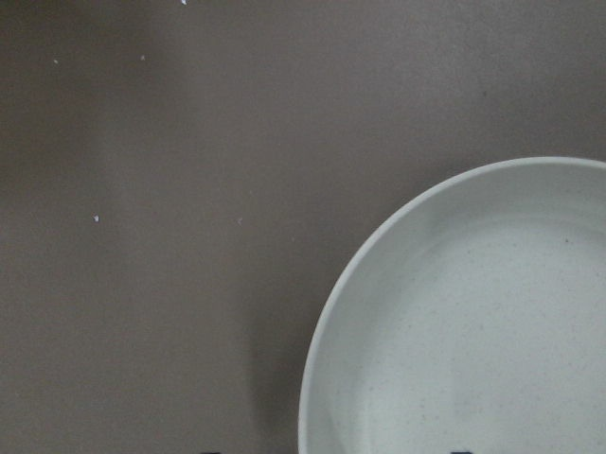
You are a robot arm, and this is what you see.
the spot at pixel <414, 187> distance from lens (inches) = 7.8
the spot at pixel <414, 237> distance from lens (inches) = 6.9
the spot at pixel <169, 177> distance from lens (inches) = 7.6
